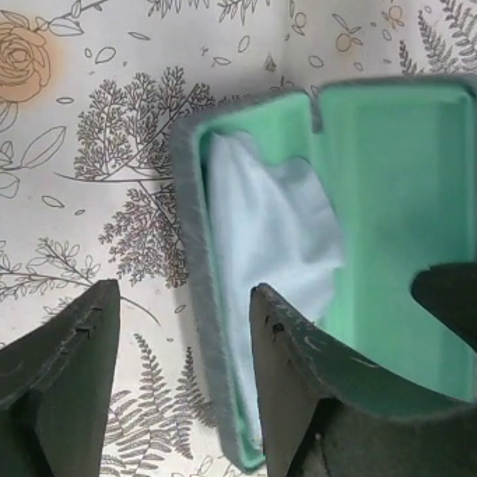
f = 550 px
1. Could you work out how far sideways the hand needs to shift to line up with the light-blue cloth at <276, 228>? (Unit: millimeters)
Right by 37 millimetres
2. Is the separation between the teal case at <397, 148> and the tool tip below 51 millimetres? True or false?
False
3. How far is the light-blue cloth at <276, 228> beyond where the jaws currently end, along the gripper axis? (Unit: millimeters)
61 millimetres
